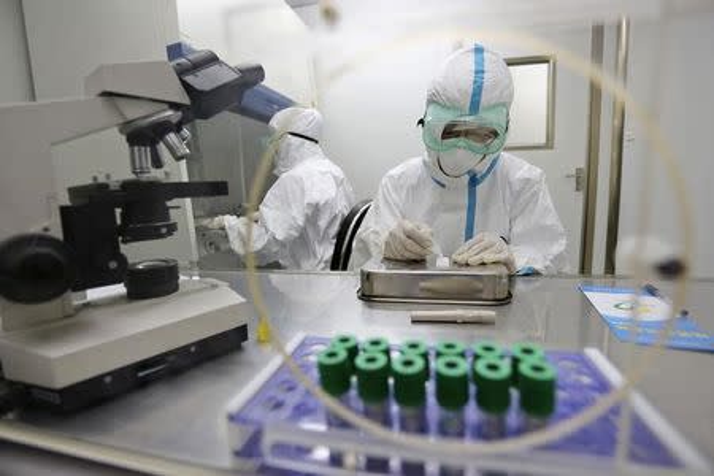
Operator: At what distance from the camera does the spot at (x=506, y=218) appear? A rough figure will do.
Robot: It's roughly 112 centimetres from the lens.
Operator: How much distance separates the camera from the researcher in white protective suit at (x=465, y=183)? A rough figure will do.
Robot: Estimated at 113 centimetres.
Operator: What's the camera depth reading for the clear goggles lens at (x=465, y=129)? A rough figure will do.
Robot: That's 98 centimetres.
Operator: delta depth the face mask at (x=457, y=162) vs the white glove at (x=484, y=253)? A rough figure will do.
Robot: 22 centimetres.
Operator: How far is the green capped test tube at (x=335, y=387) from where the picture was taken? A rough figure will do.
Robot: Roughly 41 centimetres.
Operator: Estimate how far from the lens the spot at (x=86, y=29) is. A rough figure will do.
Robot: The camera is 111 centimetres from the spot at (x=86, y=29).
